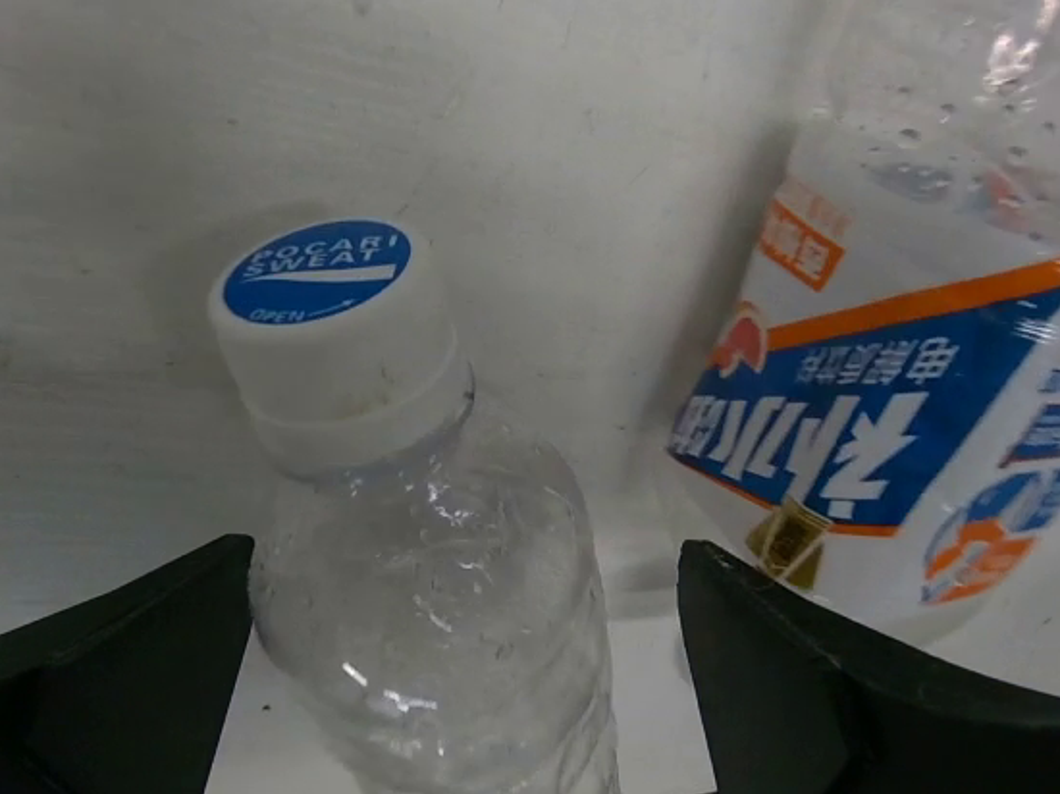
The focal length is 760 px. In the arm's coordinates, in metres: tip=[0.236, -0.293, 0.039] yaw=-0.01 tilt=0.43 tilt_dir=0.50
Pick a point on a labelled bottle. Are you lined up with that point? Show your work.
Labelled bottle: pixel (910, 444)
Going straight down, the gripper lands at: (423, 476)
Error right in the image ≈ 0.066 m
Error up in the image ≈ 0.034 m
Image right, in the arm's axes = (cos(yaw), sin(yaw)) = (cos(-0.01), sin(-0.01)) = (1.000, -0.010)
Image up, in the arm's axes = (-sin(yaw), cos(yaw)) = (0.010, 1.000)
Move = error right × image right + error up × image up = 0.066 × (1.000, -0.010) + 0.034 × (0.010, 1.000) = (0.066, 0.033) m
New position = tip + move = (0.236, -0.293) + (0.066, 0.033) = (0.302, -0.260) m
Distance to move = √(0.066² + 0.033²) = 0.074 m
Lined up (within 0.02 m)? 0.074 ≥ 0.02, so no
